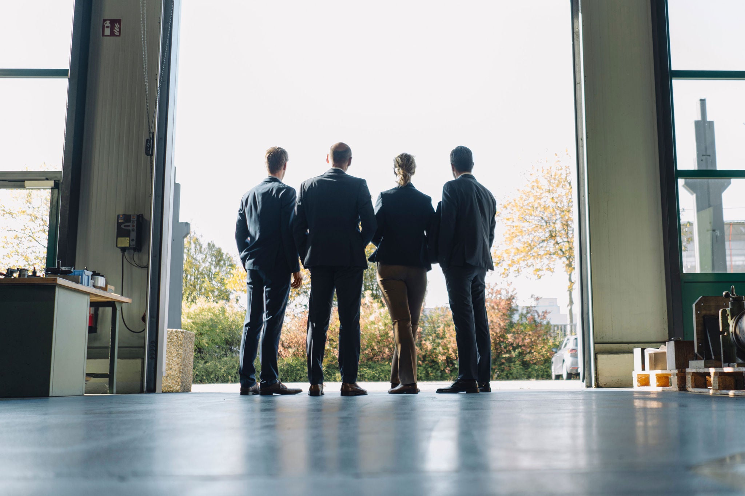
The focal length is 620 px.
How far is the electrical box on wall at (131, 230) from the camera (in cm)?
607.8
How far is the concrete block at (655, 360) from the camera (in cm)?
521.1
